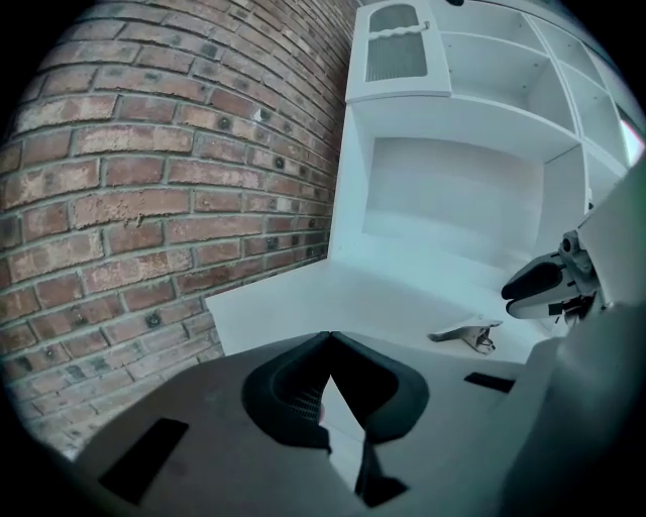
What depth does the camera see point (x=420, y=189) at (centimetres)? around 52.4 cm
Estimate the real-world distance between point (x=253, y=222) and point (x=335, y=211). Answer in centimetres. around 23.2 cm
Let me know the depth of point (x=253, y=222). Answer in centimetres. around 37.3 cm
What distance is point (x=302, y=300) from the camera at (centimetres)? around 25.0 cm
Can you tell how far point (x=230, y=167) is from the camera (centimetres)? around 27.7 cm
